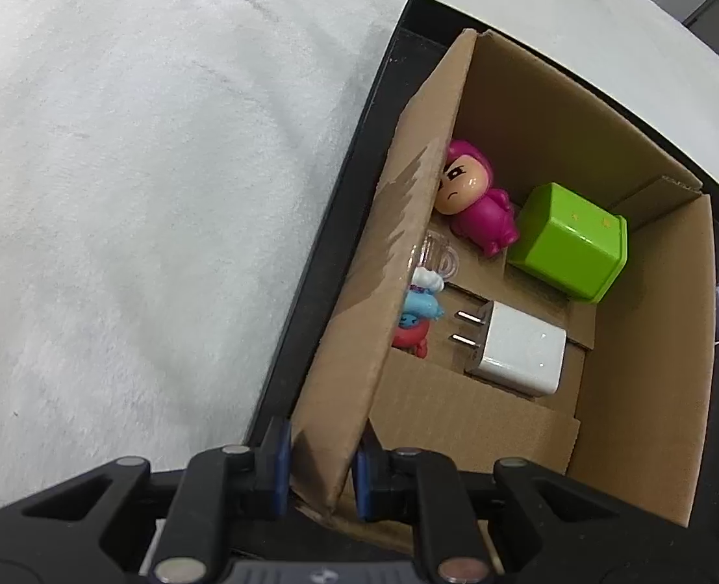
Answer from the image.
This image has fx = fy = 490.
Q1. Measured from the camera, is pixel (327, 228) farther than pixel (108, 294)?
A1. Yep.

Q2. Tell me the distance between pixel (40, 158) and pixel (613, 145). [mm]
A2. 276 mm.

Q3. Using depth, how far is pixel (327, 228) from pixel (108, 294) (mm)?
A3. 103 mm.

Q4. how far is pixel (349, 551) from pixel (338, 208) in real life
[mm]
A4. 156 mm.

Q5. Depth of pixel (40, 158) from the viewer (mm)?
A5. 197 mm.

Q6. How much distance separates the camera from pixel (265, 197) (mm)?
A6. 225 mm.

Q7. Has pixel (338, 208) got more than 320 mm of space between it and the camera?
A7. Nope.

